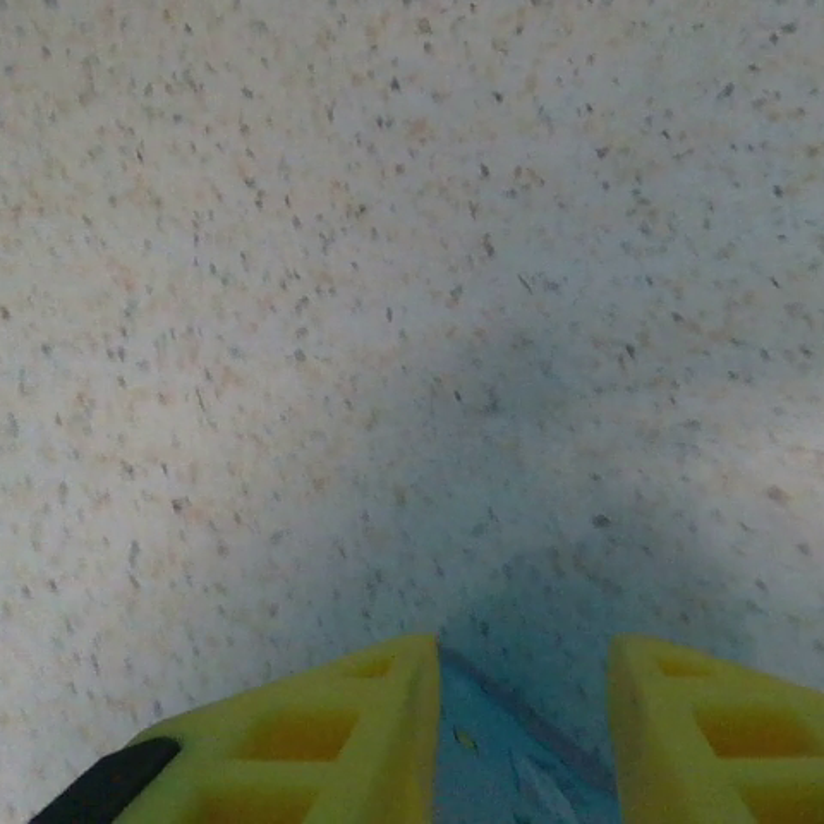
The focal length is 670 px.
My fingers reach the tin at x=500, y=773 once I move 0.4 centimetres left, 6.7 centimetres down and 3.2 centimetres forward.
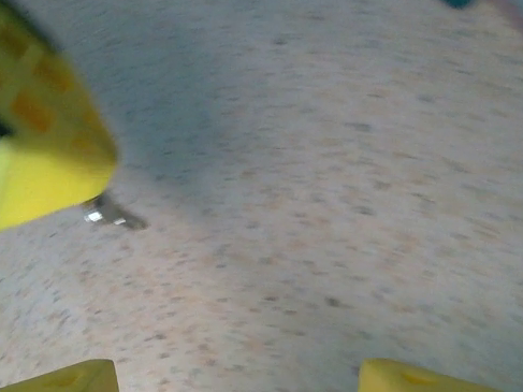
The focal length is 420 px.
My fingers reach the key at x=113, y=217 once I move 4.3 centimetres left, 0.9 centimetres up and 6.5 centimetres forward.
